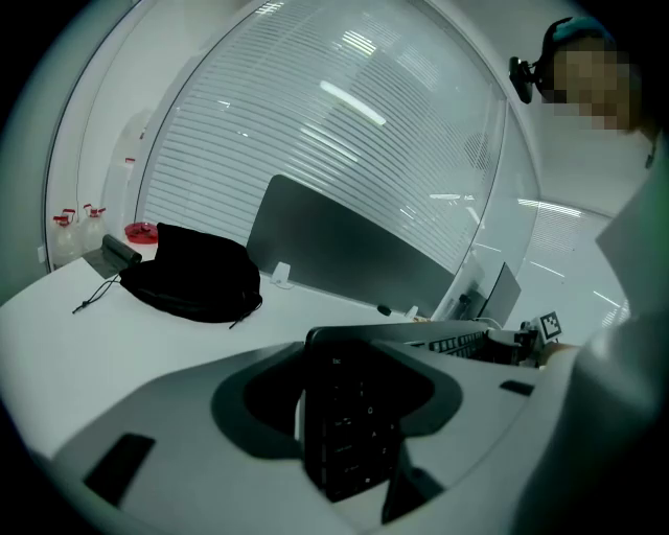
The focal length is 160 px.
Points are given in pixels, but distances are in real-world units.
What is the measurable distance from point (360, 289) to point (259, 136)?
1.666 ft

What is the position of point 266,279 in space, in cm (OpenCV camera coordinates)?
(-17.8, 3.6, 38.5)

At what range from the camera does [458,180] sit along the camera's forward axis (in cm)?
49.7

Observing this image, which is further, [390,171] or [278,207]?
[390,171]

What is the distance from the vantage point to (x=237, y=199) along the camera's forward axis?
33.1 cm

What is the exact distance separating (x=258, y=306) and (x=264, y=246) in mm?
156

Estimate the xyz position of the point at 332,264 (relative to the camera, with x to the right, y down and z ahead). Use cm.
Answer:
(-0.6, -0.2, 43.2)

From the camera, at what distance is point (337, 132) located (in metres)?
0.342

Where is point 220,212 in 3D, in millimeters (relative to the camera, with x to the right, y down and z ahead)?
(-285, -131, 328)

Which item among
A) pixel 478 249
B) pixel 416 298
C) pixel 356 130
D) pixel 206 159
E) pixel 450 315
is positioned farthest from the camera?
pixel 450 315

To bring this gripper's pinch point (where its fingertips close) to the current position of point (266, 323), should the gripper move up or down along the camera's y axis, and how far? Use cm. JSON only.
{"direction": "down", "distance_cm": 4.7}

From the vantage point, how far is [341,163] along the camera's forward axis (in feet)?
1.233

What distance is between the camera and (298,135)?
0.320m

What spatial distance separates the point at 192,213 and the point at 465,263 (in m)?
1.078

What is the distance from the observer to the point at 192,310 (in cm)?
17.6

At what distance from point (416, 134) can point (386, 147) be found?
0.474 ft

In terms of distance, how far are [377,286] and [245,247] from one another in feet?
1.353

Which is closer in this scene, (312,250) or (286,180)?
(286,180)

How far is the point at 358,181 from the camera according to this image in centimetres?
40.5

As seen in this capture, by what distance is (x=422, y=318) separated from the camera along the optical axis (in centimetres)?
64.5

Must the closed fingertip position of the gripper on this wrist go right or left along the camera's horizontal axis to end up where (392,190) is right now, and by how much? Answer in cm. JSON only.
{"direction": "right", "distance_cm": 16.8}

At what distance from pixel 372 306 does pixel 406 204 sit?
1.200ft

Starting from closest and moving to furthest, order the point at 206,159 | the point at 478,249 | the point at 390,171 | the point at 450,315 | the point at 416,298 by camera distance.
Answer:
the point at 206,159
the point at 390,171
the point at 416,298
the point at 478,249
the point at 450,315

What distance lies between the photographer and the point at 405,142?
397 mm

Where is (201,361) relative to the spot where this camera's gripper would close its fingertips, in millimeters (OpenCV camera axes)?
(-165, 59, 24)

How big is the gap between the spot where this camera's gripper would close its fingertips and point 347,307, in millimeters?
350

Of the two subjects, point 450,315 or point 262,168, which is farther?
point 450,315
